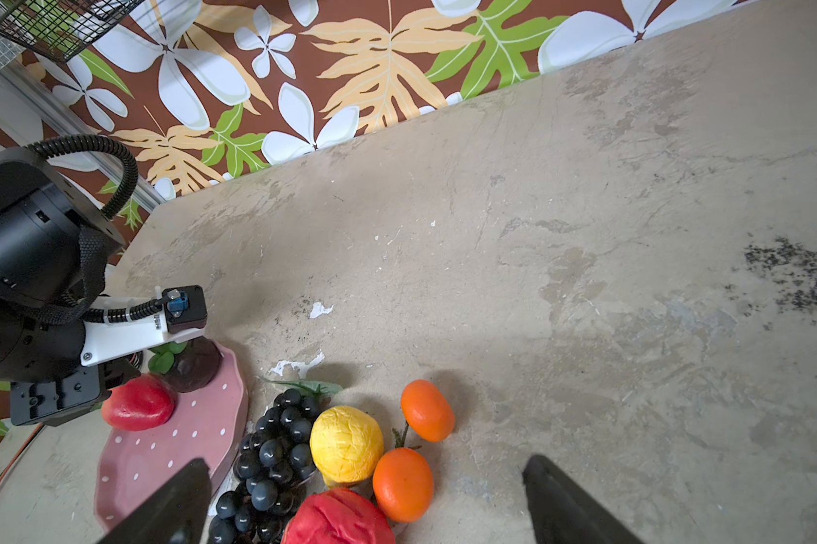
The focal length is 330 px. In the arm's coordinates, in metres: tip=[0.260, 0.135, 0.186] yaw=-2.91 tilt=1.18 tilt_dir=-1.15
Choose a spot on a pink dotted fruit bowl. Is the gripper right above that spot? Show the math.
Pink dotted fruit bowl: at (142, 456)
Spot straight below the gripper: (473, 534)
Error right in the image ≈ -0.345 m
Error up in the image ≈ 0.074 m
Image right, in the arm's axes = (cos(yaw), sin(yaw)) = (cos(-2.91), sin(-2.91)) = (-0.973, -0.230)
Image up, in the arm's axes = (-sin(yaw), cos(yaw)) = (0.230, -0.973)
Move = error right × image right + error up × image up = -0.345 × (-0.973, -0.230) + 0.074 × (0.230, -0.973) = (0.353, 0.007) m
Target = tip + move = (0.260, 0.135) + (0.353, 0.007) = (0.613, 0.142) m
Distance to move = √(0.353² + 0.007²) = 0.353 m
Lined up (within 0.02 m)? 0.353 ≥ 0.02, so no
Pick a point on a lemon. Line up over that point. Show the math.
Lemon: at (347, 440)
Spot straight below the gripper: (473, 534)
Error right in the image ≈ -0.071 m
Error up in the image ≈ 0.051 m
Image right, in the arm's axes = (cos(yaw), sin(yaw)) = (cos(-2.91), sin(-2.91)) = (-0.973, -0.230)
Image up, in the arm's axes = (-sin(yaw), cos(yaw)) = (0.230, -0.973)
Move = error right × image right + error up × image up = -0.071 × (-0.973, -0.230) + 0.051 × (0.230, -0.973) = (0.081, -0.033) m
Target = tip + move = (0.260, 0.135) + (0.081, -0.033) = (0.341, 0.102) m
Distance to move = √(0.081² + (-0.033)²) = 0.087 m
Lined up to begin with (within 0.02 m)? 0.087 ≥ 0.02, so no
